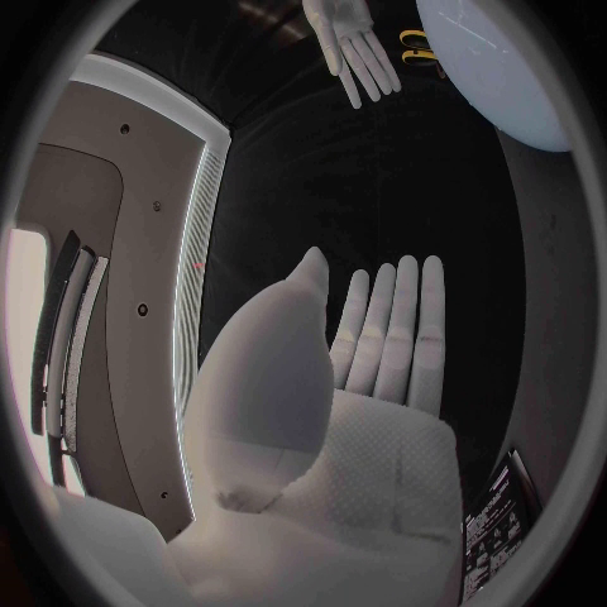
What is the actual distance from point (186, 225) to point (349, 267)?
1.27 m

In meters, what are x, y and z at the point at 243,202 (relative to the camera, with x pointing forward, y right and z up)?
(1.041, -0.424, 0.553)

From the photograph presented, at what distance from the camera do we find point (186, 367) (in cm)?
118.5

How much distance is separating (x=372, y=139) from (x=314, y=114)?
419mm

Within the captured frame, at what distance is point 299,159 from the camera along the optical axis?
31.12 inches

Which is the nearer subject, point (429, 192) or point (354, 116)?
point (429, 192)

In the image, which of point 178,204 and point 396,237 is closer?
point 396,237

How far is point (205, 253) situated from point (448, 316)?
1596mm

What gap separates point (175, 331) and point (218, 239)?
678mm

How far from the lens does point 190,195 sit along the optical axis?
1.09 meters

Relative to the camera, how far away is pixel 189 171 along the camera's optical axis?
104.3 cm

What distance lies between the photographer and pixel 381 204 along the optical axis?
0.56 m

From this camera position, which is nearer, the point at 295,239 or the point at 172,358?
the point at 295,239

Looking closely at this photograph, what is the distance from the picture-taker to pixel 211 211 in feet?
4.16

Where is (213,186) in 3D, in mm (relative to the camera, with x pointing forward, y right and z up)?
(1238, -814, 830)

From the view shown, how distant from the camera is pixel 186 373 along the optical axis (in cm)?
118.5

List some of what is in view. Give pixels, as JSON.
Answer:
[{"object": "packet", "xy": [491, 524]}]

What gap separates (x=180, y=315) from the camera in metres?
1.14
